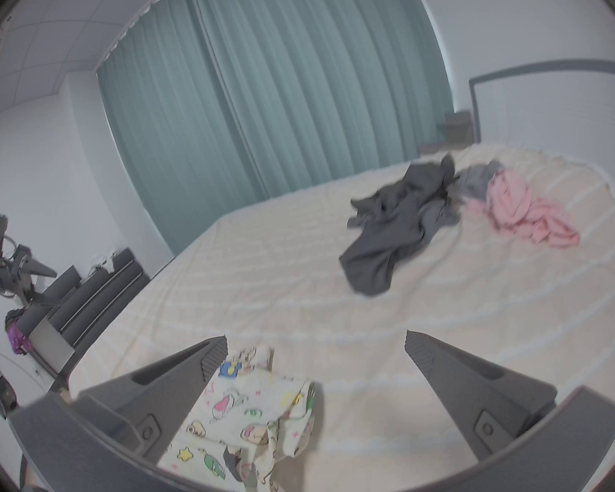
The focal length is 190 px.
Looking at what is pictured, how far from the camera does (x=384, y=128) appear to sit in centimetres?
126.1

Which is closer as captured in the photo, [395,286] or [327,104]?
[395,286]

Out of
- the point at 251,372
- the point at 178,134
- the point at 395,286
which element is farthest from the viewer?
the point at 178,134

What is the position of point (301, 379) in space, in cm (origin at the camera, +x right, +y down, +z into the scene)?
(-0.9, 19.0, 24.0)

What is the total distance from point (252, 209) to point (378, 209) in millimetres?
1038

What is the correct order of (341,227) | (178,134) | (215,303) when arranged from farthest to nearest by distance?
(178,134), (341,227), (215,303)

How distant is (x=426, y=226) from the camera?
40.1 cm

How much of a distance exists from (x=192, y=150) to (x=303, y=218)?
1521 mm

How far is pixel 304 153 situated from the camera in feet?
4.71

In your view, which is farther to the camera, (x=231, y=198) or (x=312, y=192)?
(x=231, y=198)

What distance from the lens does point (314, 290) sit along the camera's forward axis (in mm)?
393

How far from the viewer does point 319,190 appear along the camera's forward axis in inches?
44.16

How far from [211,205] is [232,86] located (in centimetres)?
113.1

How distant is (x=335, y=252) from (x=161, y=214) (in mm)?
2371

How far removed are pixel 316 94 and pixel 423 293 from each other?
150.0cm

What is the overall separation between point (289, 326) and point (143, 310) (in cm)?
63.0

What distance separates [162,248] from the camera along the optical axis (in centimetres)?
213.0

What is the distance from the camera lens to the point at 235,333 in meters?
0.35

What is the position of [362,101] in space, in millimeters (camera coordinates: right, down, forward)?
(406, -1065, 1169)

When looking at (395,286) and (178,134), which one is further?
(178,134)

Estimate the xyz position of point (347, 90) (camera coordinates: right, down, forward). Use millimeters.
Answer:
(288, -1137, 1140)

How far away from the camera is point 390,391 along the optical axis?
18.7cm

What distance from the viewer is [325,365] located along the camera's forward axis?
24.8 centimetres
